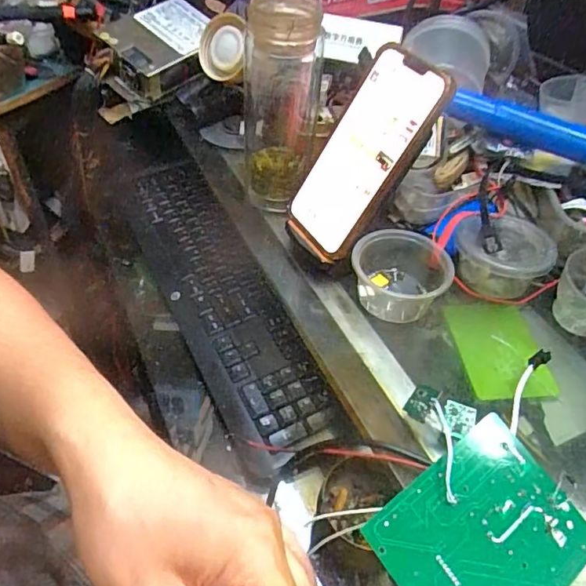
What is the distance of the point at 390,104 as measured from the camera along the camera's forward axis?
15.88 inches

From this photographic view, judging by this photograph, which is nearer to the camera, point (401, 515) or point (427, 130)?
point (401, 515)

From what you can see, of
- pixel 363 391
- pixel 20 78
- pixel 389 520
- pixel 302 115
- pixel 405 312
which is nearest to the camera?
pixel 389 520

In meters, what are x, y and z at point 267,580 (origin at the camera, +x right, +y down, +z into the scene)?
(-0.011, 0.122, 0.219)

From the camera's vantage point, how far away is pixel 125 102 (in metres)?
0.63

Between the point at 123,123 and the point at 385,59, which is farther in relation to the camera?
the point at 123,123

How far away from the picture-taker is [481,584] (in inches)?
10.75

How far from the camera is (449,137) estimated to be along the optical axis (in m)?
0.51

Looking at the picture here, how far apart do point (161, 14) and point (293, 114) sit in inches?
10.15

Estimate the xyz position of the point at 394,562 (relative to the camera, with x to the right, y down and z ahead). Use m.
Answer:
(0.053, 0.141, 0.270)

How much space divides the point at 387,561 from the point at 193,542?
0.362ft

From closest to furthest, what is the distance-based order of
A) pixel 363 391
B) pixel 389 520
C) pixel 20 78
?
pixel 389 520 → pixel 363 391 → pixel 20 78

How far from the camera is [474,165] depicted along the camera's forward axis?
484 mm

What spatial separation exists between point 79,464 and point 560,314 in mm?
379

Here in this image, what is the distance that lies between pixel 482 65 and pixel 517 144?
117 millimetres

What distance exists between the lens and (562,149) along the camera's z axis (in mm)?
450

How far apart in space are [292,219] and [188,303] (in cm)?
17.2

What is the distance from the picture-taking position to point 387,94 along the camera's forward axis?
406 mm

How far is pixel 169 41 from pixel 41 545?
0.54m

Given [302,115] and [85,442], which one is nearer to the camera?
[85,442]

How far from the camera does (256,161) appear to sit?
0.50 meters

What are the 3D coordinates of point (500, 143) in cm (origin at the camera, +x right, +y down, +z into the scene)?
(18.3, -13.2, 46.0)

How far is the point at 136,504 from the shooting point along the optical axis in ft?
0.74
